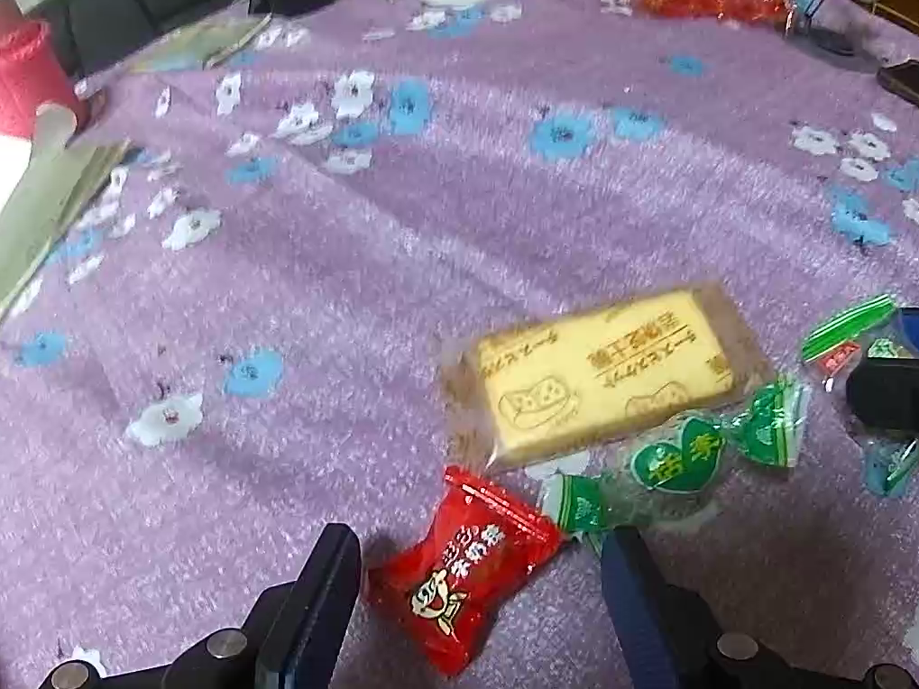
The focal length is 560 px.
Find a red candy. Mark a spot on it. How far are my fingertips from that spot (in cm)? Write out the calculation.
Where the fingertips would meet: pixel (477, 552), depth ~ 13.1 cm
Red candy: pixel (463, 581), depth ~ 11.7 cm
Forward = object depth - fingertip depth = 11.7 - 13.1 = -1.4 cm
Right of the fingertips ~ -0.3 cm
Down from the fingertips ~ 0.3 cm
Total distance = sqrt(forward**2 + right**2 + down**2) = sqrt((-1.4)**2 + (-0.3)**2 + 0.3**2) = 1.5 cm
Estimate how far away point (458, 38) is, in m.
0.275
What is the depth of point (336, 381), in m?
0.159
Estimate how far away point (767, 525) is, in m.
0.124
